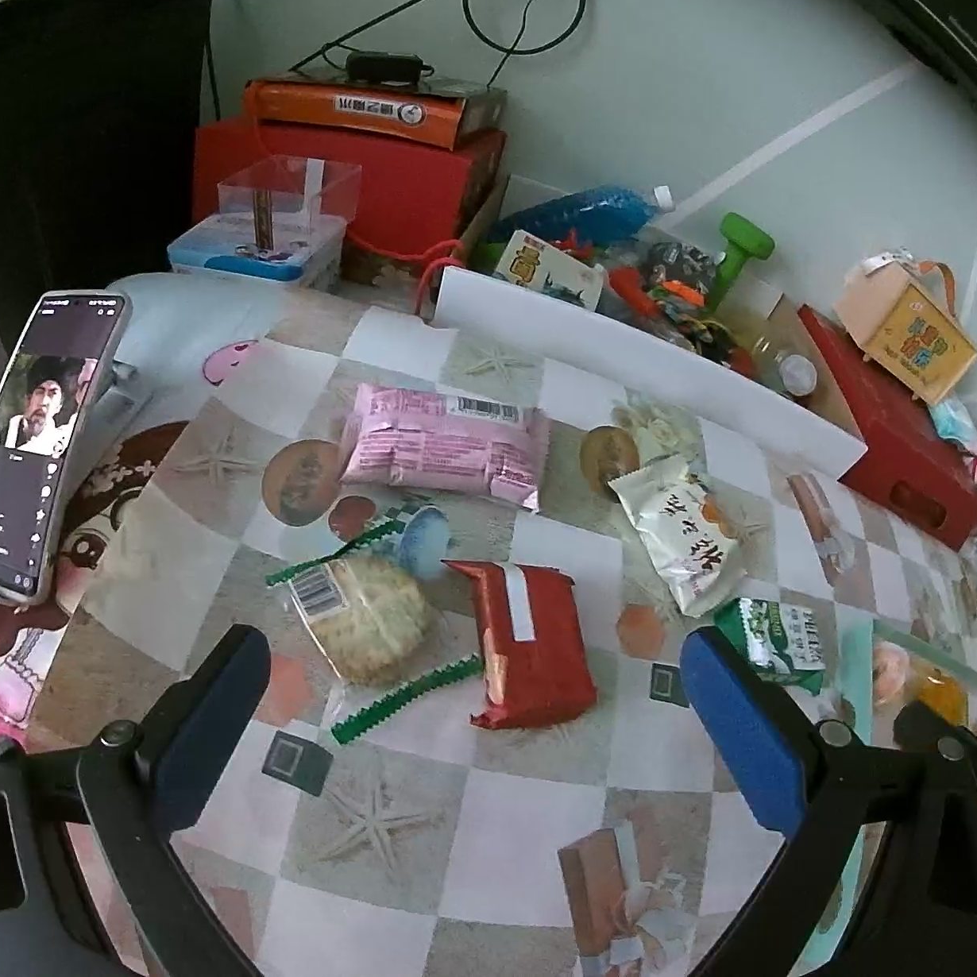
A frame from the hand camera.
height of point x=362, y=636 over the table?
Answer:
About 0.9 in.
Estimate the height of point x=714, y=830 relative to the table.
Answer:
About 0.0 in.
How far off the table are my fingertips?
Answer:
About 3.1 in.
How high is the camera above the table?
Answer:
About 8.0 in.
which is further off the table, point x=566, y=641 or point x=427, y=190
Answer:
Point x=427, y=190.
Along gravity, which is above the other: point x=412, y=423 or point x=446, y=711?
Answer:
Point x=412, y=423.
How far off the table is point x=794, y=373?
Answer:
About 0.9 in.
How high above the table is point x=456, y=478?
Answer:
About 0.8 in.
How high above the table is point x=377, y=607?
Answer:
About 0.8 in.
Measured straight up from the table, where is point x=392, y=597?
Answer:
About 0.8 in.
